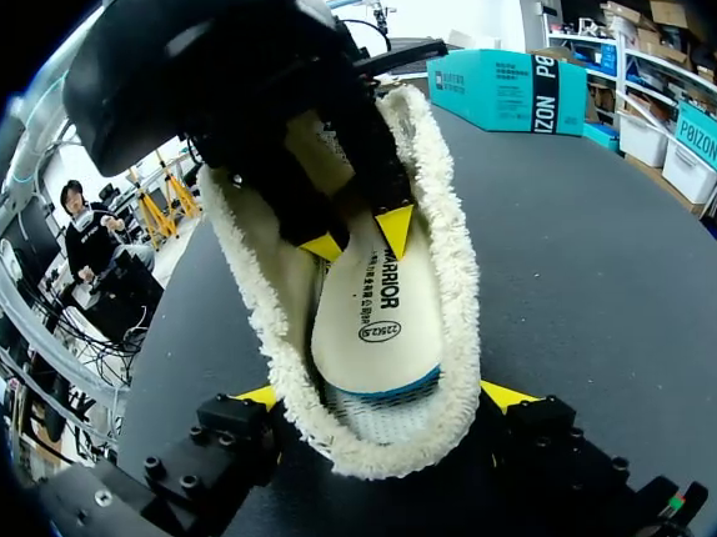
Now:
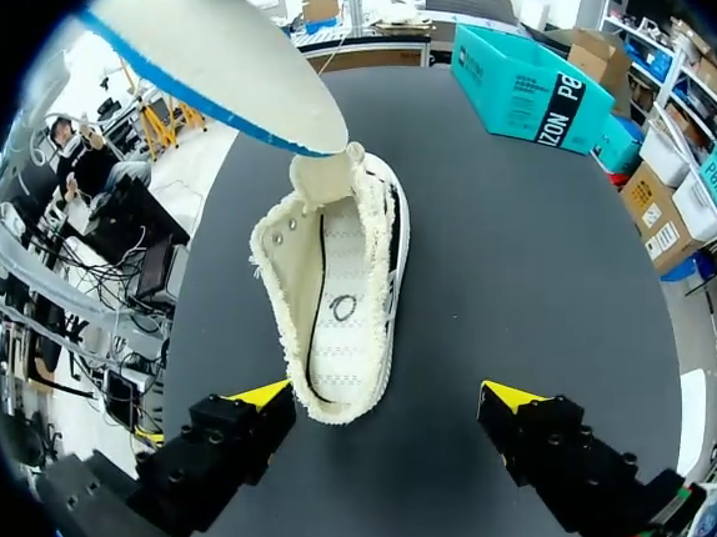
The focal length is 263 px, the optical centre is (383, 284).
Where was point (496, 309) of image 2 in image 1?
[576, 259]
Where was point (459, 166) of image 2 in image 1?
[469, 154]
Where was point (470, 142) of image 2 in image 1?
[472, 139]
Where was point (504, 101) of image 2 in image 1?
[491, 94]
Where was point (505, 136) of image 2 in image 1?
[502, 131]
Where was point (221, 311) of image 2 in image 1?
[192, 332]
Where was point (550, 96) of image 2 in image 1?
[531, 79]
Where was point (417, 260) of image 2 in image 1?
hidden
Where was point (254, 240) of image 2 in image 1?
moved
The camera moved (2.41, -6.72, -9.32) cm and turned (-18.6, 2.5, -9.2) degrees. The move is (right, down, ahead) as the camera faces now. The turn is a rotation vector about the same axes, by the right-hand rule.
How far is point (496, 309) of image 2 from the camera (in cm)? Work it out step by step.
In image 1: (576, 259)
Lens distortion: too large to triangulate
Depth ≈ 23.7 cm
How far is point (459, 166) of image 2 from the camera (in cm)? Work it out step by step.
In image 1: (469, 154)
Lens distortion: too large to triangulate
Depth ≈ 32.1 cm
